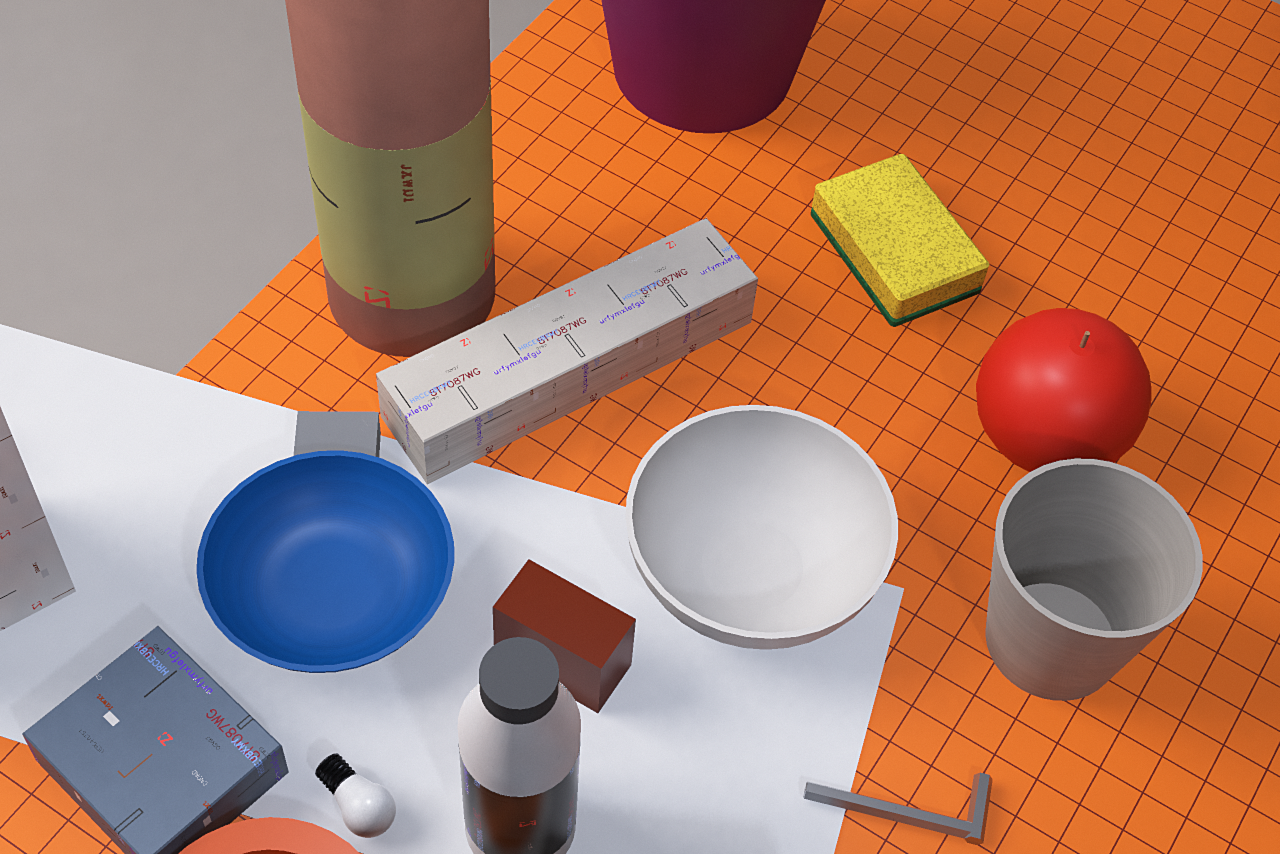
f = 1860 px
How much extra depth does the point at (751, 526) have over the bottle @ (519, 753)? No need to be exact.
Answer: How much farther the point at (751, 526) is than the bottle @ (519, 753) from the camera: 0.19 metres.
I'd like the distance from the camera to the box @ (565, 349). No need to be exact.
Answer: Relative to the camera, the box @ (565, 349) sits at a depth of 0.91 metres.
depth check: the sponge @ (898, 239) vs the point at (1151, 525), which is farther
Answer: Comparing the sponge @ (898, 239) with the point at (1151, 525), the object at greater depth is the sponge @ (898, 239).
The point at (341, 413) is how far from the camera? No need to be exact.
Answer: The point at (341, 413) sits 0.91 metres from the camera.
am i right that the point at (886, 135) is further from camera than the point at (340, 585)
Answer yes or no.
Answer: Yes.
